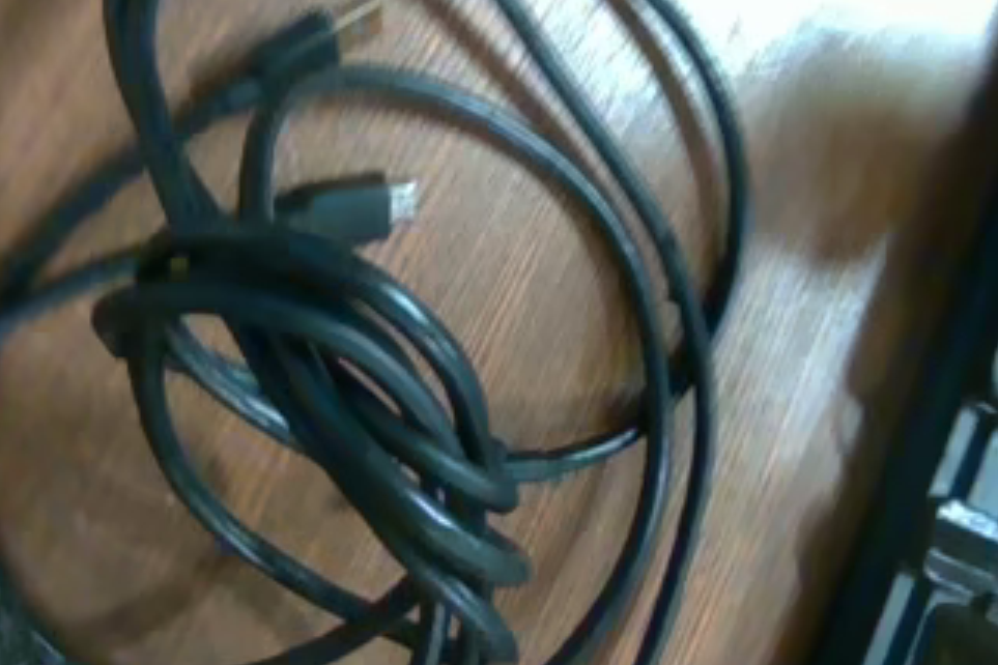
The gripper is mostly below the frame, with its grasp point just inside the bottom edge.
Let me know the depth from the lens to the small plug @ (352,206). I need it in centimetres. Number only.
22.0
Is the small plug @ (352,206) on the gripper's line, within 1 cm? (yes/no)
no
